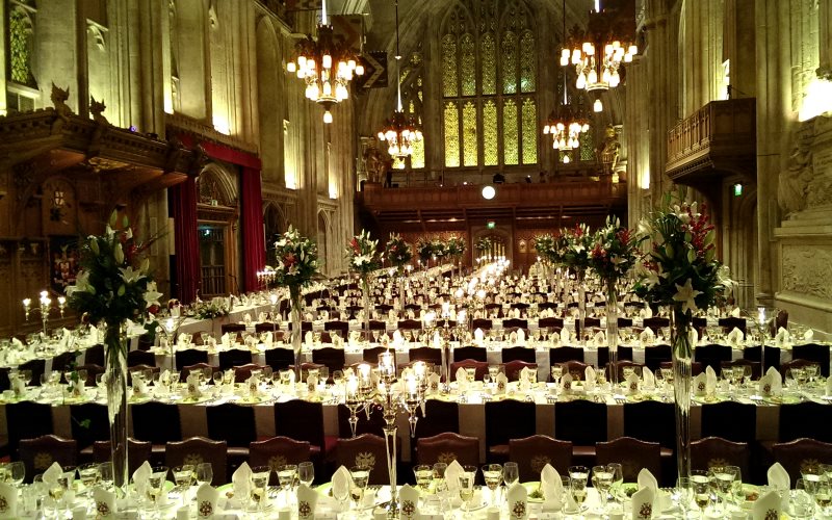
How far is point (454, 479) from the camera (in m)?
3.900
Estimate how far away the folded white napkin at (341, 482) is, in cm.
396.8
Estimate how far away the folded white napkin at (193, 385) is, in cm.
698.0
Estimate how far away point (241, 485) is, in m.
4.043
